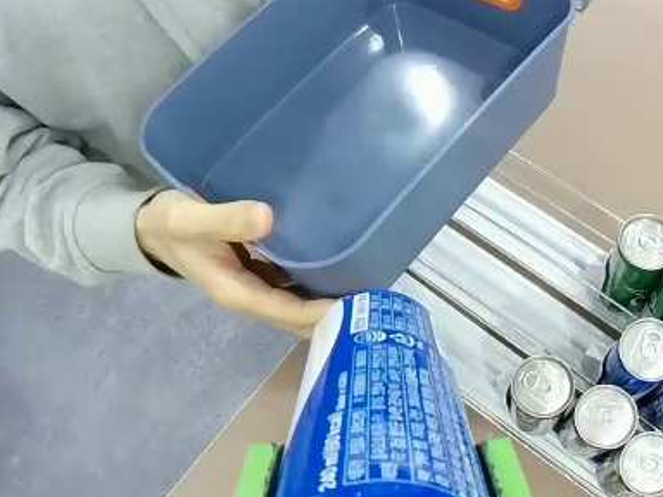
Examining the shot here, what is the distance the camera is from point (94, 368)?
1.74 meters

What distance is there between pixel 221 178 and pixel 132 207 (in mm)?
109

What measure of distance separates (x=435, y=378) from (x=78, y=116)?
0.44 m

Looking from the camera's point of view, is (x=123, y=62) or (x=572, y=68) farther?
(x=572, y=68)

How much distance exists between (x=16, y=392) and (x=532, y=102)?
1.86 metres

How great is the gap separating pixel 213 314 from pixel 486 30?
4.488 ft

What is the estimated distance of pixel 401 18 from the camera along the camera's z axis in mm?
532

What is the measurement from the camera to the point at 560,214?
2.129 ft

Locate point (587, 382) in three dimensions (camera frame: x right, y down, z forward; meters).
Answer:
(0.248, 0.129, 0.558)

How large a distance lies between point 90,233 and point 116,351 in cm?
144.8

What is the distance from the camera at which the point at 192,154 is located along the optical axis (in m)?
0.48

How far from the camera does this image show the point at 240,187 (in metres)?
0.49

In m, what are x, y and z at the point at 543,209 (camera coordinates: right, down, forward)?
(0.232, -0.044, 0.656)

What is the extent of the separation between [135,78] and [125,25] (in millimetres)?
49

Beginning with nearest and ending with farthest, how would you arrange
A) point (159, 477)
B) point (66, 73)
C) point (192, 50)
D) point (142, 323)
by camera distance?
point (66, 73) → point (192, 50) → point (159, 477) → point (142, 323)

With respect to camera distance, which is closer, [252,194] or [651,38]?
[252,194]

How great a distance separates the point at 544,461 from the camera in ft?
1.81

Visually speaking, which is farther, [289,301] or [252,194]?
[252,194]

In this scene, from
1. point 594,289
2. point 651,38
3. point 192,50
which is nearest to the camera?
point 192,50

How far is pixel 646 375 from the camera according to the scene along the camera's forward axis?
1.413 feet

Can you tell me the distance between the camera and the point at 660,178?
636 mm

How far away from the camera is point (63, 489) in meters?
1.60

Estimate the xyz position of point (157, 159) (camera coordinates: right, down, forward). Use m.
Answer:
(-0.127, -0.065, 0.441)
